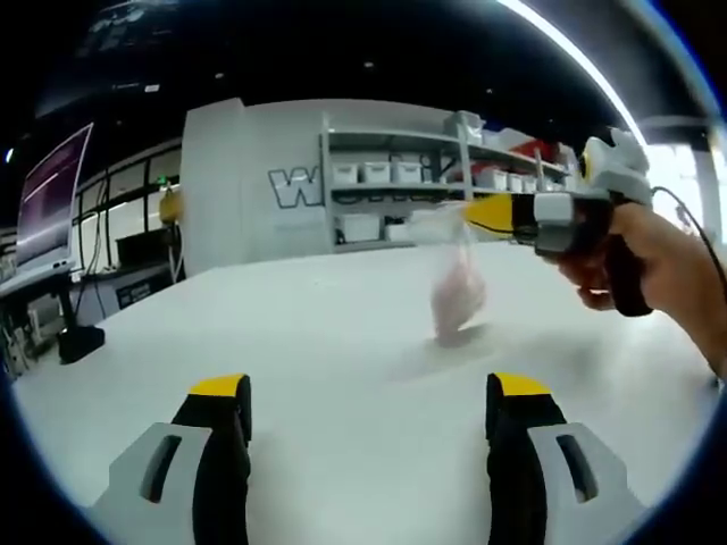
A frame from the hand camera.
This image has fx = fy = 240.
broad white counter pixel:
[295, 341]
